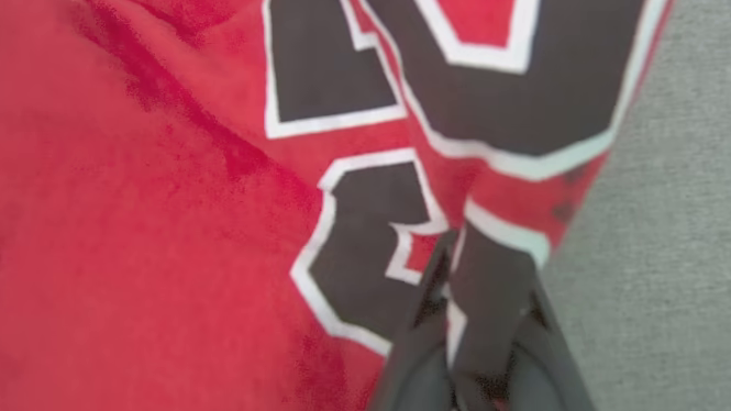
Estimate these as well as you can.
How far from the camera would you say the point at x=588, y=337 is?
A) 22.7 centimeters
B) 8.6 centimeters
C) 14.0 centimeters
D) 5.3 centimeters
C
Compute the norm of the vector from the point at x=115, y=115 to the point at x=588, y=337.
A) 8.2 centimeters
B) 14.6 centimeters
B
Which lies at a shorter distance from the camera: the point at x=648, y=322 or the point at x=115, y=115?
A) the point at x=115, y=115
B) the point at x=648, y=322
B
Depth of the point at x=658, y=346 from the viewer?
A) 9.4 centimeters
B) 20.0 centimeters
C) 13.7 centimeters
C
